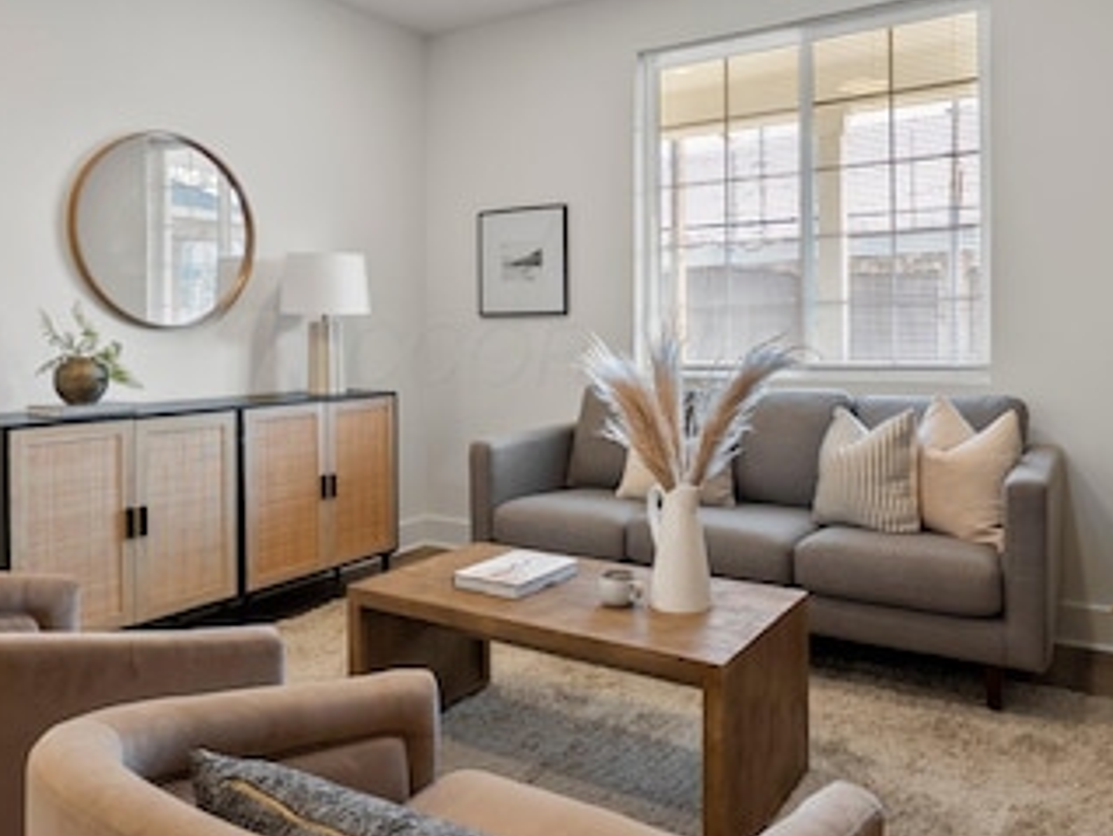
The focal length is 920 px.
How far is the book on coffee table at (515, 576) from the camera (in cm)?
243.0
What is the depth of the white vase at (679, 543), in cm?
219.6
